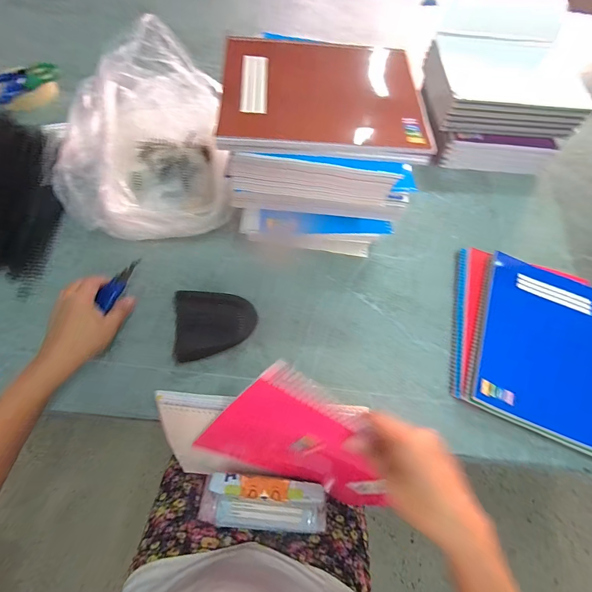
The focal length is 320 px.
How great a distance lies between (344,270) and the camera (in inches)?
19.97

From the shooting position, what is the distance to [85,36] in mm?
951

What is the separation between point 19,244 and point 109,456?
0.964 metres

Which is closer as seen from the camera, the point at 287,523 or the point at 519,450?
the point at 519,450

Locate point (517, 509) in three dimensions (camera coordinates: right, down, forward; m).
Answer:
(0.780, 0.752, 1.121)

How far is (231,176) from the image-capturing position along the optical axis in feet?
1.353

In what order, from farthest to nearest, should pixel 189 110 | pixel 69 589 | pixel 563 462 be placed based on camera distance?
1. pixel 69 589
2. pixel 189 110
3. pixel 563 462

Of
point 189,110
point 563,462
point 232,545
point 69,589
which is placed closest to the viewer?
point 563,462

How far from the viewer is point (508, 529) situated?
1.119 m

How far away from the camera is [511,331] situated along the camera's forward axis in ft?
1.594

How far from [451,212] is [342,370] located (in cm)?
35.8

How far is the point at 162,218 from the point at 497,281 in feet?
1.662

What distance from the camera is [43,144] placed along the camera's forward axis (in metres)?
0.592

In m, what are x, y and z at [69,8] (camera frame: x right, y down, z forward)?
(-0.651, -0.829, 0.914)

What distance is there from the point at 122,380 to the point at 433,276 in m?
0.486

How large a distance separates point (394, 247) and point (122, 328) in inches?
17.38

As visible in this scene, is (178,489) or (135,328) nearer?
(135,328)

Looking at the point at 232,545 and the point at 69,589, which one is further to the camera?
the point at 69,589

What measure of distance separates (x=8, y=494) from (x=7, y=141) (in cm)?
115.9

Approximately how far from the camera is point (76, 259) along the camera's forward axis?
49.3 cm

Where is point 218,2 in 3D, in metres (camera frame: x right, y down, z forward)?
(-0.230, -0.870, 0.941)

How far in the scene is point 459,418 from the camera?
423 mm

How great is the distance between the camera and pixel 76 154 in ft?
1.707
